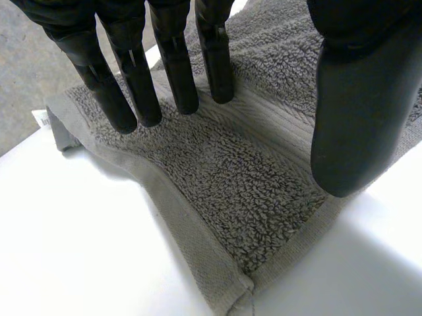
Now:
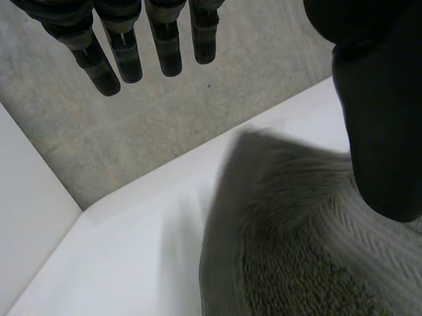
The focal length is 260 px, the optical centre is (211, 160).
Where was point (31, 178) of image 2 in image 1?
out of view
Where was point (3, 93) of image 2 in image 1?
out of view
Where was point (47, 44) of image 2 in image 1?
out of view
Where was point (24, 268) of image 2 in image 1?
out of view
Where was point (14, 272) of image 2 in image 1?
out of view
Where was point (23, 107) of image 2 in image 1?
out of view
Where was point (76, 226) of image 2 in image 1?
out of view
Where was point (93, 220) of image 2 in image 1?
out of view
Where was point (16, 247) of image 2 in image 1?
out of view
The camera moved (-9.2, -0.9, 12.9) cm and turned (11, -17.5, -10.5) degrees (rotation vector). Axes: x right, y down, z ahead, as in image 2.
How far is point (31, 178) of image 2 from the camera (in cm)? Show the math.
Same point in image 1: out of view, so can't triangulate
Estimated depth: about 44.5 cm
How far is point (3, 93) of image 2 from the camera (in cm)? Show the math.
Same point in image 1: out of view, so can't triangulate
Estimated depth: about 47.2 cm
